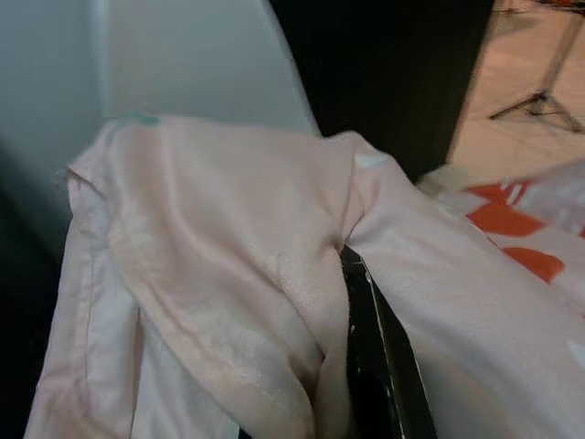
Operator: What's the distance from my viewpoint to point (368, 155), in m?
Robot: 0.141 metres
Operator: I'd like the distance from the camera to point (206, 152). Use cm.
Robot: 11.8 centimetres
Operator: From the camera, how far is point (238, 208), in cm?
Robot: 10.2 centimetres
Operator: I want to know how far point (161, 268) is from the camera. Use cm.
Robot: 8.9 centimetres
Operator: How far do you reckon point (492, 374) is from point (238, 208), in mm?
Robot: 74 millimetres
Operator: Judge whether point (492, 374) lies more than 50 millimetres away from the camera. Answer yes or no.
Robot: yes
